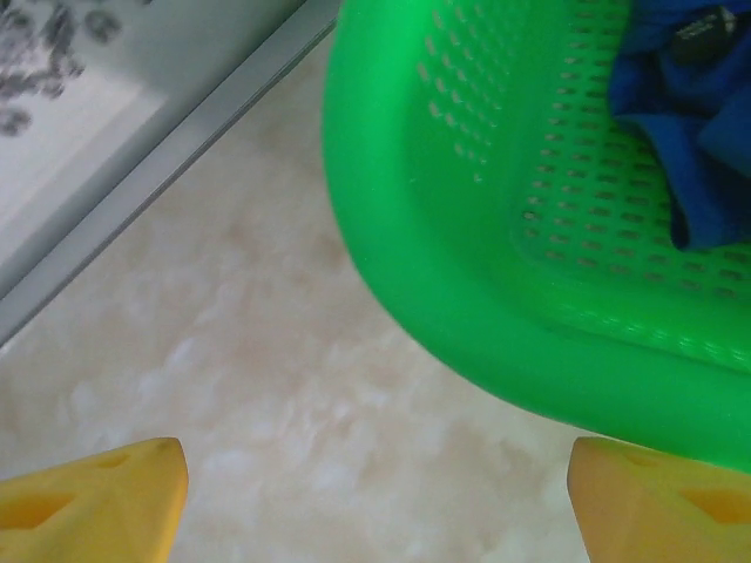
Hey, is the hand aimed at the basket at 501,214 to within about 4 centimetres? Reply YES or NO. NO
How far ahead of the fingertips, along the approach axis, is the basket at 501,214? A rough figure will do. 9 centimetres
